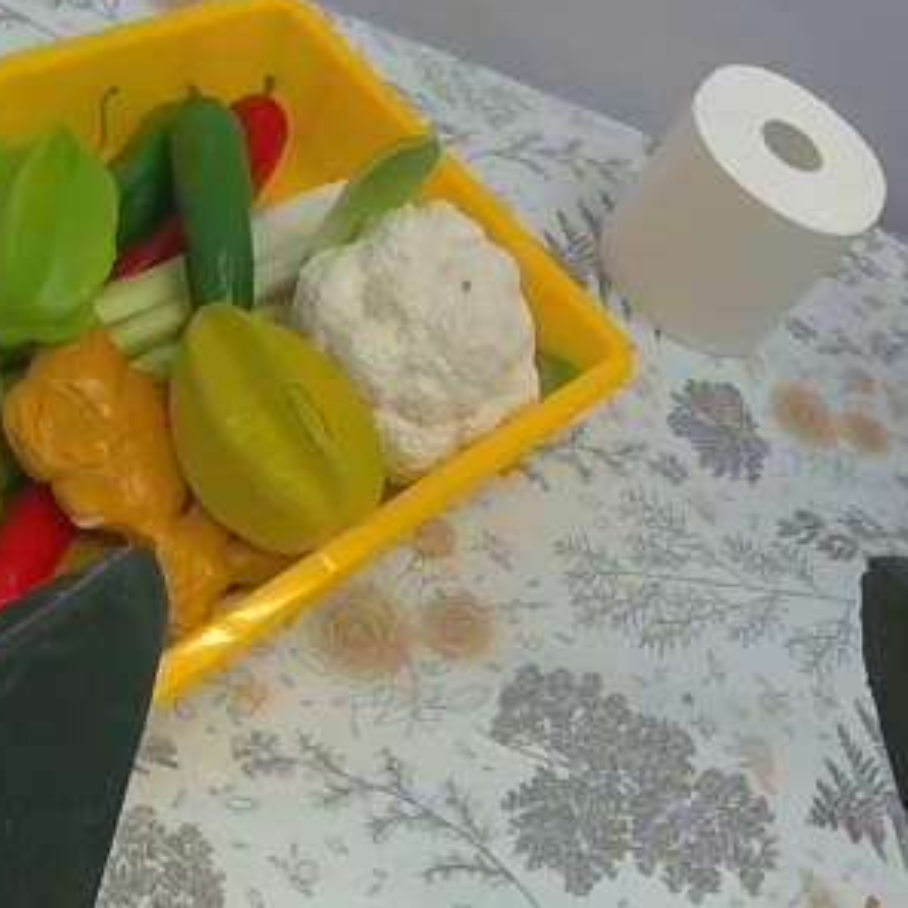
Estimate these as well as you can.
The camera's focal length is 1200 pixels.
Imagine showing someone this image flipped left-to-right; which object would they see farther right, the white roll or the cauliflower? Answer in JSON. Answer: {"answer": "the cauliflower"}
Counting objects from the left edge of the photo, would the cauliflower be counted before the white roll? Answer in JSON. Answer: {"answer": "yes"}
